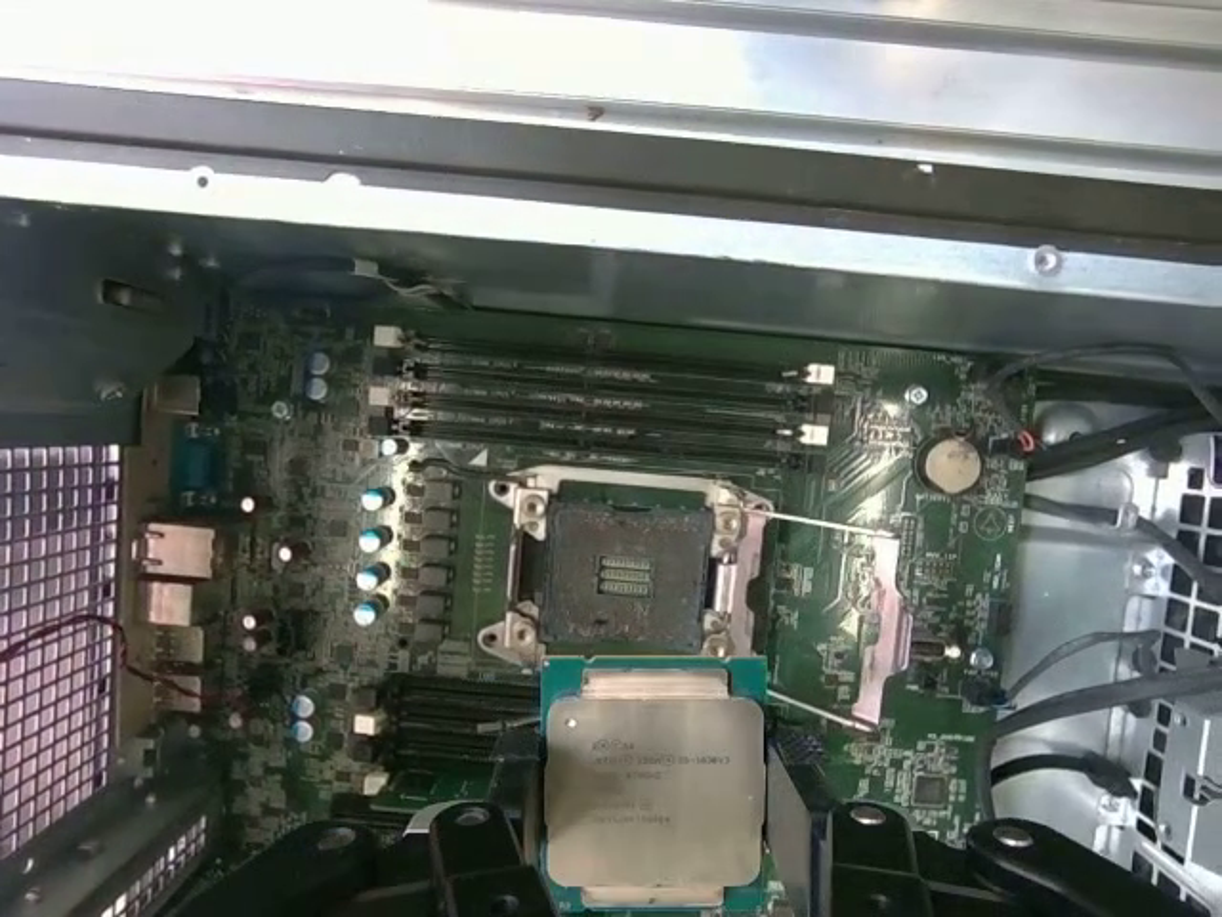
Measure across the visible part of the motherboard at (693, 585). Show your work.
Actual size ≈ 28.9 cm
Endpoints: (214, 577), (1011, 591)
Size in the image = sqrt((1011 - 214)^2 + (591 - 577)^2) = 797 px
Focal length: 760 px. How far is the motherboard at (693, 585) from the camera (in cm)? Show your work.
Distance from the camera = focal length * actual size / size in the image = 760 * 28.9 / 797 = 27.6 cm
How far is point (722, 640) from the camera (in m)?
0.273
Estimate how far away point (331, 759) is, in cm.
28.3
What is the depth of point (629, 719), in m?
0.149
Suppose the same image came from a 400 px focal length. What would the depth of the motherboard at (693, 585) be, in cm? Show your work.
Distance from the camera = focal length * actual size / size in the image = 400 * 28.9 / 797 = 14.5 cm
